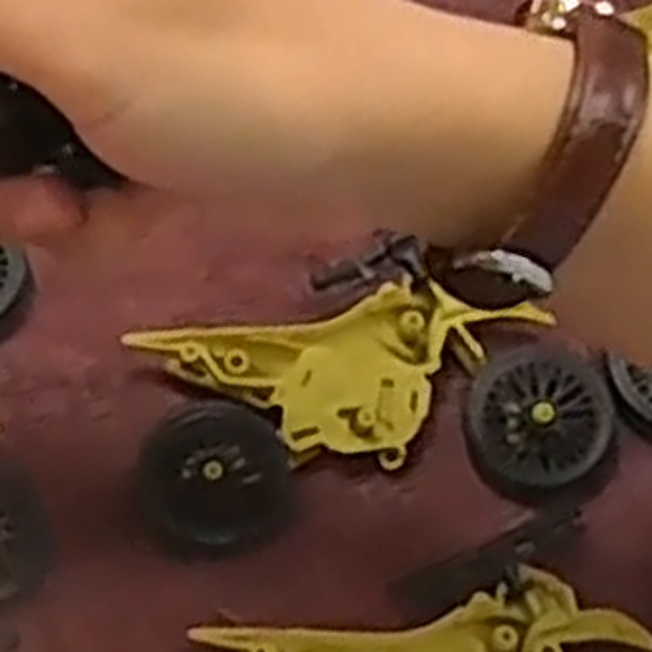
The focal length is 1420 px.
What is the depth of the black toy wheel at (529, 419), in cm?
36.2
